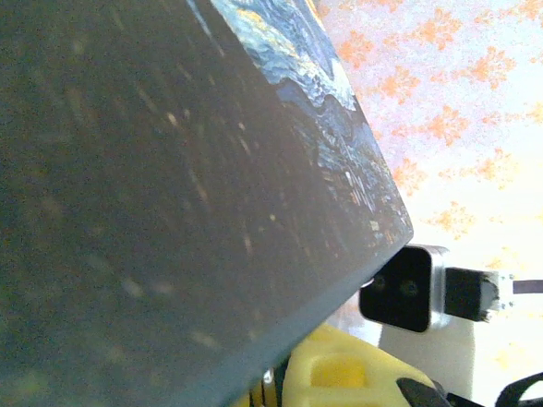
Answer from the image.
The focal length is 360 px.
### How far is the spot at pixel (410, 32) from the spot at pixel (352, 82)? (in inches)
4.3

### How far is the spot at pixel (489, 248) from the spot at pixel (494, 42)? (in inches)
11.5

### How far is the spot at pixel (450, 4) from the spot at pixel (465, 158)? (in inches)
8.8

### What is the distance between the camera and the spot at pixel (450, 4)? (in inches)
20.7

